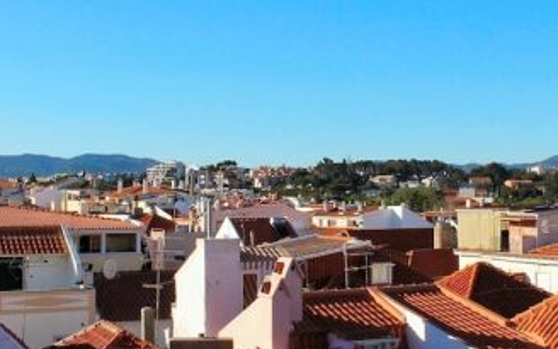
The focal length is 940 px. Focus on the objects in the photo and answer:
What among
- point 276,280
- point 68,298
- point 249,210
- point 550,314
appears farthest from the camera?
point 249,210

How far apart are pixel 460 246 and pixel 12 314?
15.4 meters

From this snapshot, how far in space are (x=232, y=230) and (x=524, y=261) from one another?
34.3 feet

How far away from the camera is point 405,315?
1497 cm

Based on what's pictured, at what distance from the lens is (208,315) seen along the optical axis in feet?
49.4

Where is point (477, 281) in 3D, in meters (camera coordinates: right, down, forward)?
(4.35, 2.35, 20.46)

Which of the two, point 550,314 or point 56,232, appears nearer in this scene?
point 550,314

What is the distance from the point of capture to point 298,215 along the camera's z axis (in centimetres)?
5362

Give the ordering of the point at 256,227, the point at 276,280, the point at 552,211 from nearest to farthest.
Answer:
1. the point at 276,280
2. the point at 552,211
3. the point at 256,227

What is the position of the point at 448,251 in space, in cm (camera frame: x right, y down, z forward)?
(623, 282, 3439)

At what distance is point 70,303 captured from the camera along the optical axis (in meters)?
25.0

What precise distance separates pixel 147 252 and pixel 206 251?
21.3m

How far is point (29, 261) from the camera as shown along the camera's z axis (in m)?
26.1

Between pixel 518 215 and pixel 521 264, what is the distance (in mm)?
7685

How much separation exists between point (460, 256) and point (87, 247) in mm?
12429

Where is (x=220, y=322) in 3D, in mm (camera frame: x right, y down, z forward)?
(-924, 2352, 15133)

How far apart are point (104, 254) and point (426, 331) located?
19.6 m

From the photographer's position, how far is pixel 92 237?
32362mm

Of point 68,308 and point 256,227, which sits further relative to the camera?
point 256,227

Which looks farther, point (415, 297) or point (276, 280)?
point (415, 297)

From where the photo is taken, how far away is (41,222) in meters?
29.2

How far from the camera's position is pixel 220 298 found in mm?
15107

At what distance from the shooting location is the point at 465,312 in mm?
15895
